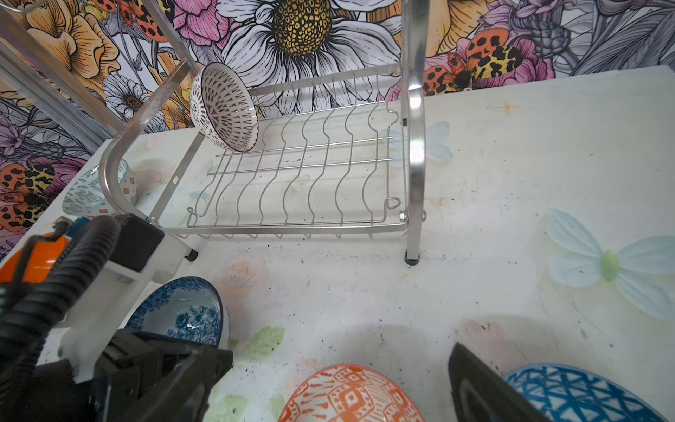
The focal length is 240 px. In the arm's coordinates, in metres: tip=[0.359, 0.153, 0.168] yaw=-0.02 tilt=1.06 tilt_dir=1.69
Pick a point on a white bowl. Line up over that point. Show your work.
White bowl: at (221, 101)
Spot straight below the gripper: (362, 372)
Gap right in the image ~ -0.192 m
Gap up in the image ~ 0.350 m
Image right, in the arm's axes = (cos(yaw), sin(yaw)) = (cos(-0.02), sin(-0.02)) = (1.000, -0.020)
Image up, in the arm's axes = (-sin(yaw), cos(yaw)) = (0.020, 1.000)
Move = gap right * image right + gap up * image up = -0.192 * (1.000, -0.020) + 0.350 * (0.020, 1.000) = (-0.185, 0.354) m
Goal = tip + move = (0.359, 0.153) + (-0.185, 0.354) = (0.174, 0.507) m
Distance to move = sqrt((-0.185)**2 + 0.354**2) = 0.399 m
Lined up to begin with (within 0.02 m)? 0.399 >= 0.02, so no
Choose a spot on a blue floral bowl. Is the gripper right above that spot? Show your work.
Blue floral bowl: at (181, 312)
Spot straight below the gripper: (362, 372)
Gap right in the image ~ -0.211 m
Gap up in the image ~ 0.062 m
Image right, in the arm's axes = (cos(yaw), sin(yaw)) = (cos(-0.02), sin(-0.02)) = (1.000, -0.020)
Image up, in the arm's axes = (-sin(yaw), cos(yaw)) = (0.020, 1.000)
Move = gap right * image right + gap up * image up = -0.211 * (1.000, -0.020) + 0.062 * (0.020, 1.000) = (-0.210, 0.066) m
Goal = tip + move = (0.359, 0.153) + (-0.210, 0.066) = (0.149, 0.219) m
Distance to move = sqrt((-0.210)**2 + 0.066**2) = 0.220 m
Lined up (within 0.02 m)? 0.220 >= 0.02, so no
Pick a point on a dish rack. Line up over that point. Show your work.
Dish rack: at (329, 174)
Spot straight below the gripper: (362, 372)
Gap right in the image ~ -0.038 m
Gap up in the image ~ 0.251 m
Image right, in the arm's axes = (cos(yaw), sin(yaw)) = (cos(-0.02), sin(-0.02)) = (1.000, -0.020)
Image up, in the arm's axes = (-sin(yaw), cos(yaw)) = (0.020, 1.000)
Move = gap right * image right + gap up * image up = -0.038 * (1.000, -0.020) + 0.251 * (0.020, 1.000) = (-0.033, 0.252) m
Goal = tip + move = (0.359, 0.153) + (-0.033, 0.252) = (0.326, 0.405) m
Distance to move = sqrt((-0.033)**2 + 0.252**2) = 0.254 m
Lined up to begin with (within 0.02 m)? 0.254 >= 0.02, so no
